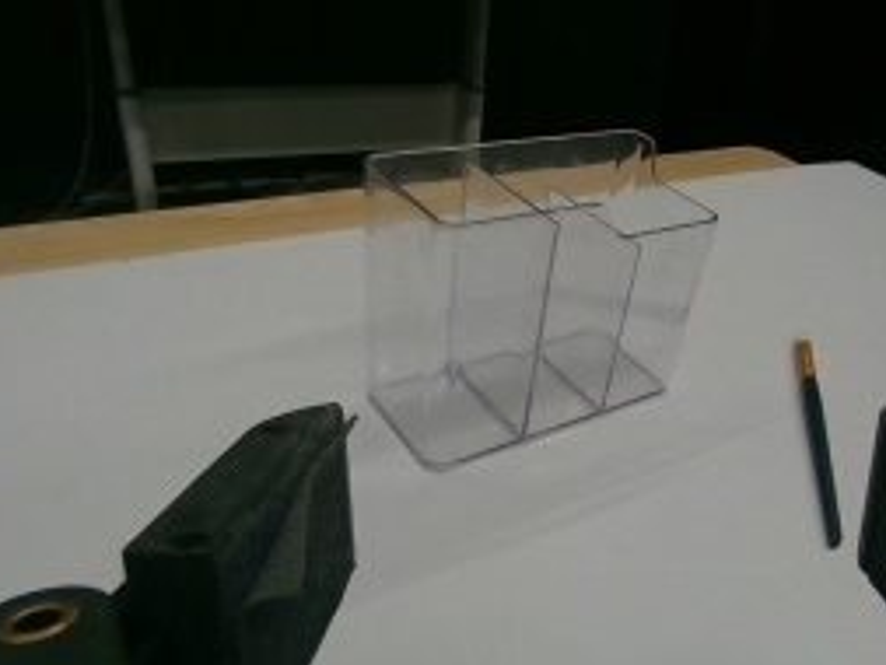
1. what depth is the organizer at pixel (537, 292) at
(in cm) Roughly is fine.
26 cm
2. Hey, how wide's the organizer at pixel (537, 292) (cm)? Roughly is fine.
13 cm
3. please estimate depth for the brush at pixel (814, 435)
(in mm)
339 mm
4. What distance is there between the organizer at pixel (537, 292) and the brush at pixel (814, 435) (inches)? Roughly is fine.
6 in
